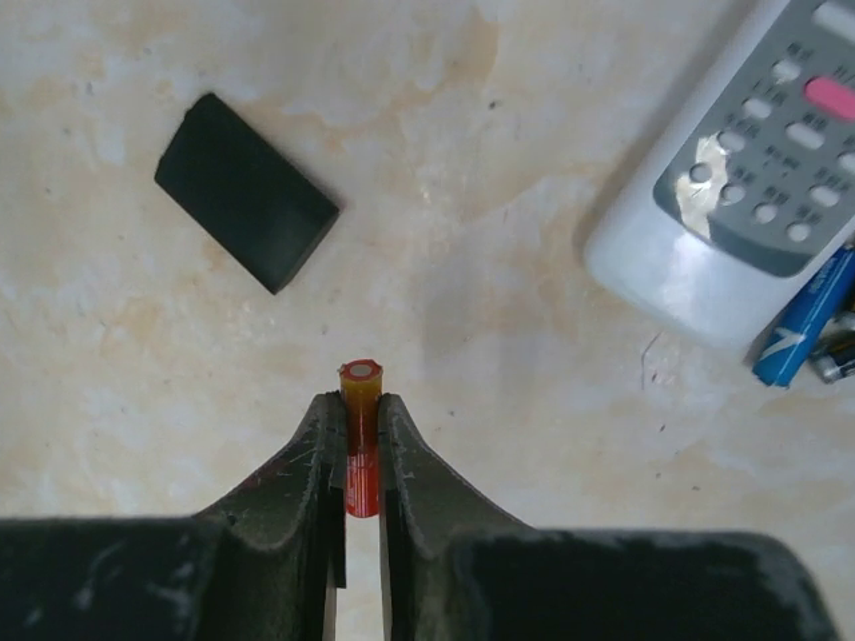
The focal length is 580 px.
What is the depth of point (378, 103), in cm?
18.4
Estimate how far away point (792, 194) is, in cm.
14.7
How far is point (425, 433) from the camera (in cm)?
21.5
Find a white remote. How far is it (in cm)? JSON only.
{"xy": [800, 132], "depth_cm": 14.2}
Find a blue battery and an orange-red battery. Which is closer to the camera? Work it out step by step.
Blue battery: pixel (820, 299), depth ≈ 15.9 cm
Orange-red battery: pixel (360, 374), depth ≈ 13.8 cm
Comparison: 13.8 < 15.9
Closer to the camera: orange-red battery
